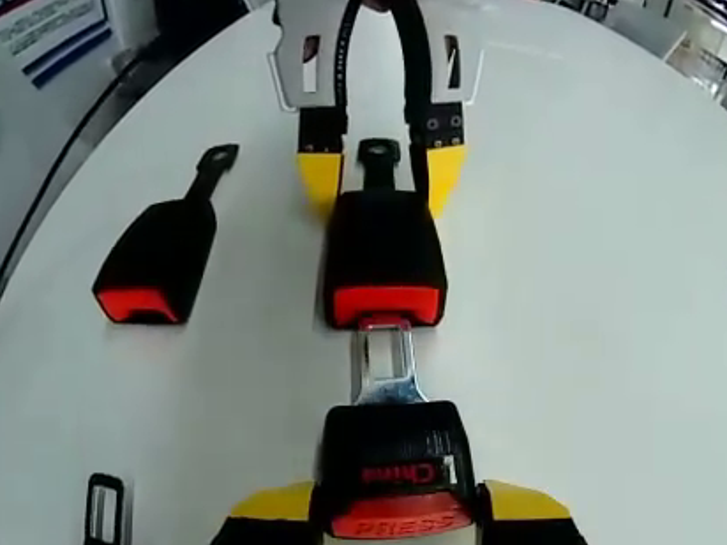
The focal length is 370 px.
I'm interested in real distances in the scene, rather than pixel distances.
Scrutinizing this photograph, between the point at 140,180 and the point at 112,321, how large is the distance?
5.65 inches

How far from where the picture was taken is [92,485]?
10.8 centimetres

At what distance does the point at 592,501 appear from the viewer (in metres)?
0.110

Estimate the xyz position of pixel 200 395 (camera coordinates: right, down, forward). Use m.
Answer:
(-0.072, 0.051, 0.146)

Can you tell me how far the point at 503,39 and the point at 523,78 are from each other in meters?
0.190

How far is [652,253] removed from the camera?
205mm

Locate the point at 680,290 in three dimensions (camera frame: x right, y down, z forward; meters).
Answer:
(0.211, 0.003, 0.184)

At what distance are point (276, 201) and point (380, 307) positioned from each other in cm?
11.2

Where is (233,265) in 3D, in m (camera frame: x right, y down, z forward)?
(-0.070, -0.005, 0.193)

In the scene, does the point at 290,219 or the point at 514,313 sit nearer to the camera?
the point at 514,313

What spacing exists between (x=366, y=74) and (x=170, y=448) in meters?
0.380

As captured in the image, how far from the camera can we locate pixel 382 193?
18.5 cm

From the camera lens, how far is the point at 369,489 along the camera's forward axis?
0.099 m

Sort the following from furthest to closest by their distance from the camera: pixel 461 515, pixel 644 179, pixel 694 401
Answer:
pixel 644 179
pixel 694 401
pixel 461 515

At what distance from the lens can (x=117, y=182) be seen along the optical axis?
0.263m

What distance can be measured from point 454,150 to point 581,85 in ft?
1.160

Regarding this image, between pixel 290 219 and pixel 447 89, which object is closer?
pixel 447 89

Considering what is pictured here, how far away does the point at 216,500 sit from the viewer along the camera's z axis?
0.116 metres

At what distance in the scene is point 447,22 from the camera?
14.8 centimetres

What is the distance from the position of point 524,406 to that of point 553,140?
244 mm

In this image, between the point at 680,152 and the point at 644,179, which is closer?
the point at 644,179

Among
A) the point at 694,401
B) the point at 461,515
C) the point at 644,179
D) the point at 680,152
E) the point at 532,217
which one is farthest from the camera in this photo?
the point at 680,152

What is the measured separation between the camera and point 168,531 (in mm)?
106
